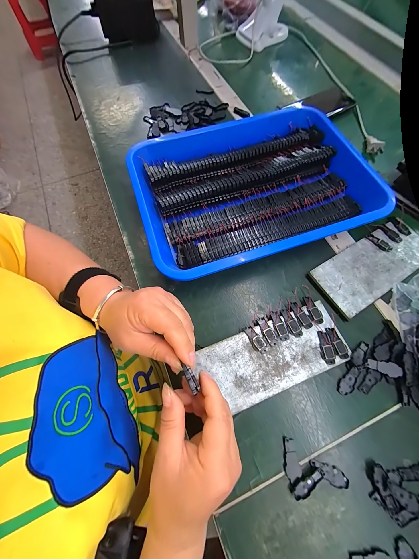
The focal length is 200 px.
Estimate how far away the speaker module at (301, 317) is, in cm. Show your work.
Endpoints: (292, 302), (310, 328)
Real span ≈ 4.2 cm
Apparent span = sqrt((310 - 292)^2 + (328 - 302)^2) = 32 px
Depth = focal length * real span / apparent span = 200 * 4.2 / 32 = 26.2 cm
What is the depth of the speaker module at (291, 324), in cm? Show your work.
Endpoints: (283, 308), (299, 337)
Real span ≈ 4.2 cm
Apparent span = sqrt((299 - 283)^2 + (337 - 308)^2) = 33 px
Depth = focal length * real span / apparent span = 200 * 4.2 / 33 = 25.5 cm
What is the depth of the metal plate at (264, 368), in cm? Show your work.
Endpoints: (197, 375), (328, 313)
Real span ≈ 18.0 cm
Apparent span = sqrt((328 - 197)^2 + (375 - 313)^2) = 145 px
Depth = focal length * real span / apparent span = 200 * 18.0 / 145 = 24.8 cm
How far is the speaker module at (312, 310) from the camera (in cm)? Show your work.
Endpoints: (305, 296), (320, 324)
Real span ≈ 4.2 cm
Apparent span = sqrt((320 - 305)^2 + (324 - 296)^2) = 32 px
Depth = focal length * real span / apparent span = 200 * 4.2 / 32 = 26.2 cm
